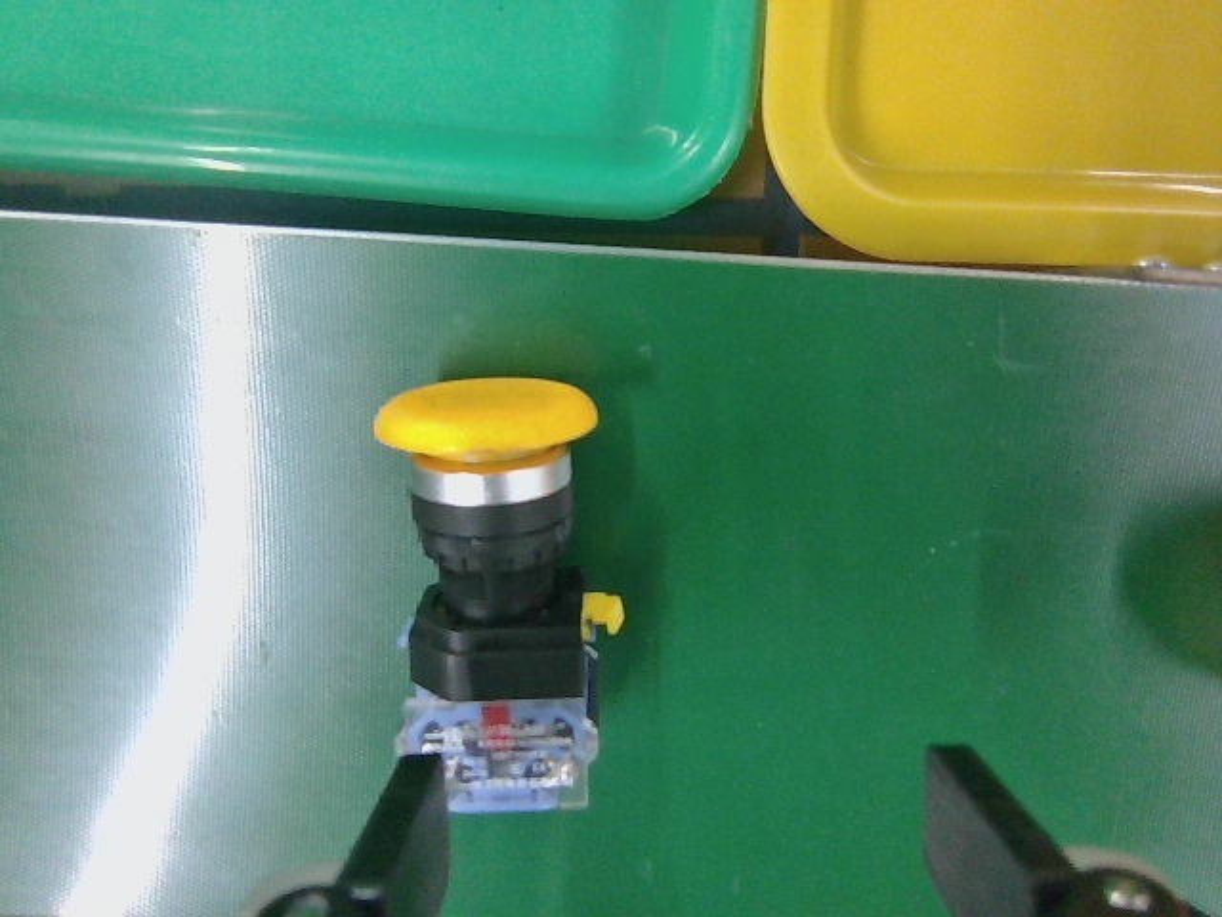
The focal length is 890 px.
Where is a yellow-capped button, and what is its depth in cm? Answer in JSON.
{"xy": [472, 421], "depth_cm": 15.3}
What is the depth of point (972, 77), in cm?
22.8
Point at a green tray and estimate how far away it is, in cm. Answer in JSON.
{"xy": [541, 106], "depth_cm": 22.8}
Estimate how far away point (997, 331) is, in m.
0.174
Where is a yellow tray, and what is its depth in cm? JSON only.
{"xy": [1020, 132], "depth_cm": 23.0}
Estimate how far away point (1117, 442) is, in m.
0.179
